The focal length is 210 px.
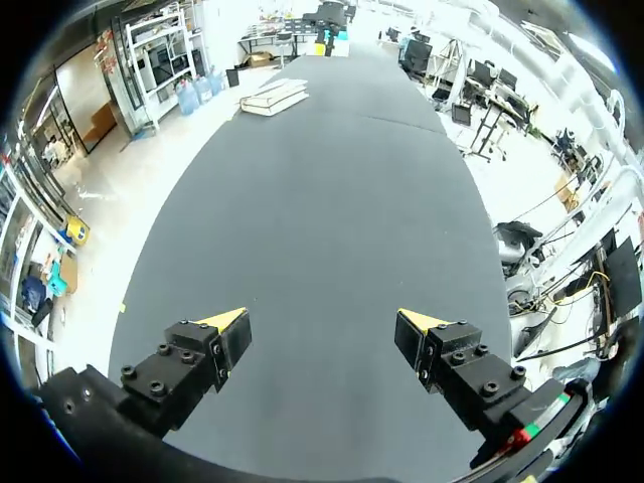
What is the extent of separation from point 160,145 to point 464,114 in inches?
139.62

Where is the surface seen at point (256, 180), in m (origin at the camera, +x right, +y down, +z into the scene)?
(-0.128, -0.115, 0.392)

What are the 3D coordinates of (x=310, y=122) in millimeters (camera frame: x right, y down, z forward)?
(-30, -316, 512)

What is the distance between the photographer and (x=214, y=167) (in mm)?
417

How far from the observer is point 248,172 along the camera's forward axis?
404 mm

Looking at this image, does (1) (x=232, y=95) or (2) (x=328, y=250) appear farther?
(1) (x=232, y=95)

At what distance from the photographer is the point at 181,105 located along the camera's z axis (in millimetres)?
2202

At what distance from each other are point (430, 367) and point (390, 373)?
20.5 centimetres

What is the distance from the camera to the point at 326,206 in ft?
1.179

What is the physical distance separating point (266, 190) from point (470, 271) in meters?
0.394

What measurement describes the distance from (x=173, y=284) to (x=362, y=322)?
296mm

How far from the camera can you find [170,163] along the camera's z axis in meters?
1.765

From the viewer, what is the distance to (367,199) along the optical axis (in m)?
0.370

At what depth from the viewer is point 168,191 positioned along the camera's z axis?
60.96 inches

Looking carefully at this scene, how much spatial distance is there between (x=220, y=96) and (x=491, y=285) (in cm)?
396.2

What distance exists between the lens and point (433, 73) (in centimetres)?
303.1

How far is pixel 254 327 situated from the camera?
25.6 cm

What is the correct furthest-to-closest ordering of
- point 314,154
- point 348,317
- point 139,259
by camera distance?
point 314,154 → point 139,259 → point 348,317

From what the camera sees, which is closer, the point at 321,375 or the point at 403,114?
the point at 321,375

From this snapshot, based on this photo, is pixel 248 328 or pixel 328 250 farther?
pixel 328 250

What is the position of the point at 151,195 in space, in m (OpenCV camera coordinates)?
(-1.637, -0.423, 1.534)

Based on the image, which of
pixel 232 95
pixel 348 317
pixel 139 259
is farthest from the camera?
pixel 232 95

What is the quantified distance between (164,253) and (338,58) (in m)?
1.493
